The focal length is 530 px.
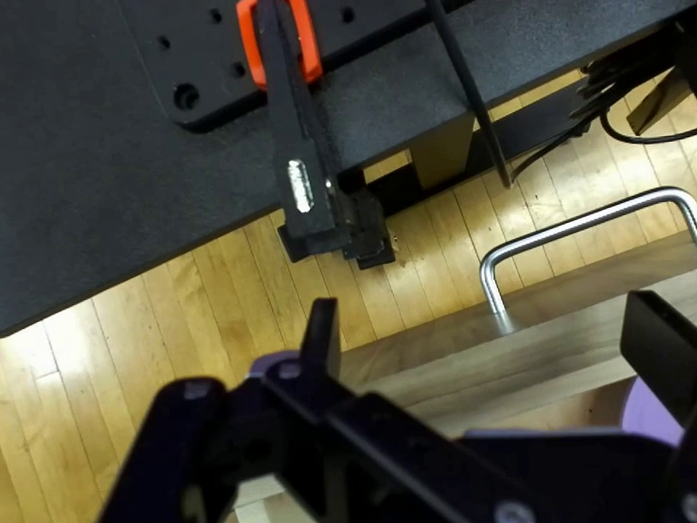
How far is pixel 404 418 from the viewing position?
0.093 m

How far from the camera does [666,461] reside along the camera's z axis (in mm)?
86

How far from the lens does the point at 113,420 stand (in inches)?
45.18

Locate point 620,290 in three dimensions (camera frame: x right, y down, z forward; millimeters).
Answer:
(99, 11, 189)

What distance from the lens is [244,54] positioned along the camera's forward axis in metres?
0.219

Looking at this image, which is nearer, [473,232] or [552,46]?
[552,46]

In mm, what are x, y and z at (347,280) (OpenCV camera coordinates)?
(-1, 39, 1081)

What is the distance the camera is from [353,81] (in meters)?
0.225

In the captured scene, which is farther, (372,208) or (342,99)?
(372,208)

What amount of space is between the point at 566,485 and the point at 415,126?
0.545ft

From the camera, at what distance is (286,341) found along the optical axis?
1096 mm

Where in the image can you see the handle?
(584, 221)

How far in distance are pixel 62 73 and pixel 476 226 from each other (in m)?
0.885

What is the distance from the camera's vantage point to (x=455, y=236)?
41.41 inches

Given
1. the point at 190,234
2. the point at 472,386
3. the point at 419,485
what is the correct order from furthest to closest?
the point at 190,234 > the point at 472,386 > the point at 419,485

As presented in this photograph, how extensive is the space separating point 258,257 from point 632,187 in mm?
752

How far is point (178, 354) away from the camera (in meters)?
1.129

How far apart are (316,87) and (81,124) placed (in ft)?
0.355
